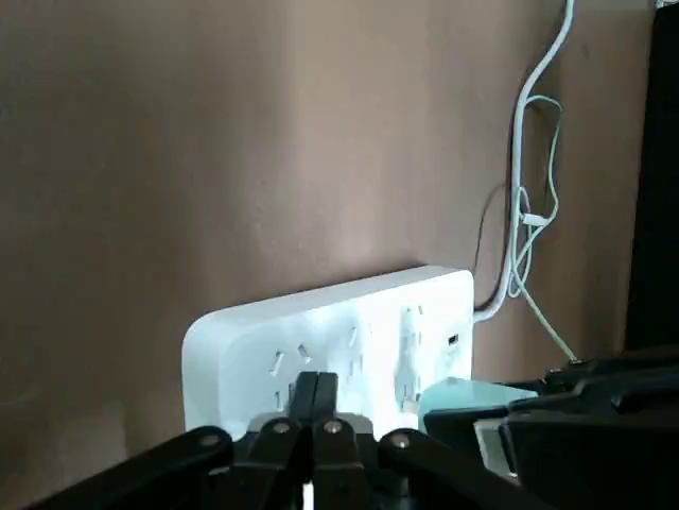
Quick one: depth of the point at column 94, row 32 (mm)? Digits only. 122
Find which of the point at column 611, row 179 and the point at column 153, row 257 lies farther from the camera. point at column 611, row 179
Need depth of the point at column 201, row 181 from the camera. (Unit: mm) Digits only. 151
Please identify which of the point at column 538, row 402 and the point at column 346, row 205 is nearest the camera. point at column 538, row 402
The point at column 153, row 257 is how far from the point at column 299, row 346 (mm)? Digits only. 61
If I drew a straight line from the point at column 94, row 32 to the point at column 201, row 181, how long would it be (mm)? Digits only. 53
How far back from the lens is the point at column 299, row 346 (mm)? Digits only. 157
